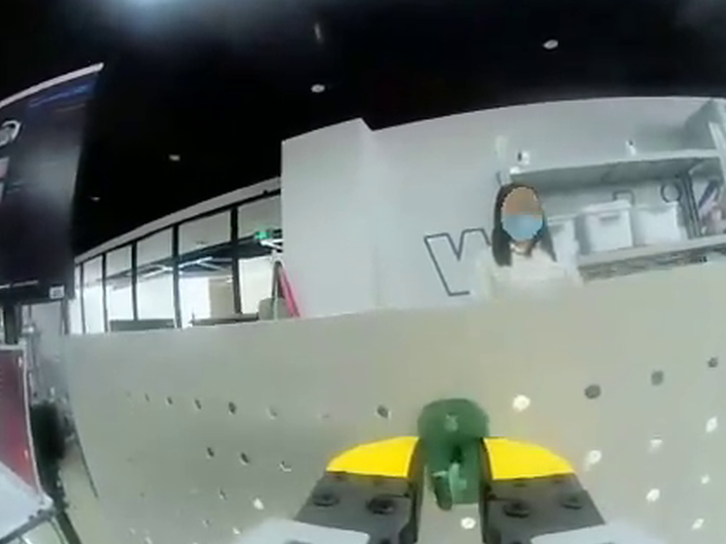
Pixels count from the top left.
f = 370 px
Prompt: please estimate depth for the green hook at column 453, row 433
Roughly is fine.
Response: roughly 11 centimetres

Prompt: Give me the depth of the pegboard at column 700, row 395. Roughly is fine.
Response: roughly 8 centimetres

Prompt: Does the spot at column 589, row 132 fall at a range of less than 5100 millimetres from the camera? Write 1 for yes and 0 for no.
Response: 1

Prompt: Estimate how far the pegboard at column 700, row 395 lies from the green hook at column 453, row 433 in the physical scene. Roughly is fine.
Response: roughly 9 centimetres

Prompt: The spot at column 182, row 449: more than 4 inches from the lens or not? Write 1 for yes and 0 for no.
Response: 1

